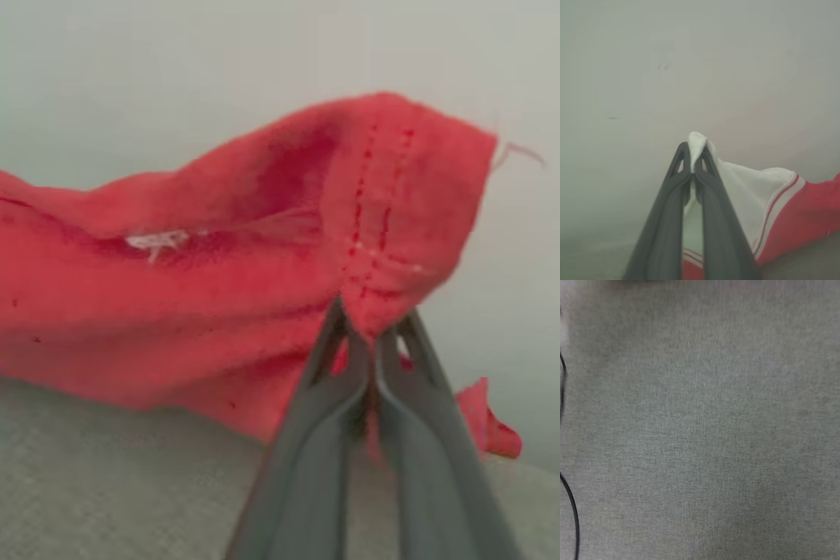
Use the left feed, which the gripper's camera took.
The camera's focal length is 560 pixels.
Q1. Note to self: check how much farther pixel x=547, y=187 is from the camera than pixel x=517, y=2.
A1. 4cm

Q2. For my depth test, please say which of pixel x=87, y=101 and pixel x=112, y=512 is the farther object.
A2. pixel x=87, y=101

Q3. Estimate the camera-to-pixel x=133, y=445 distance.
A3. 26cm

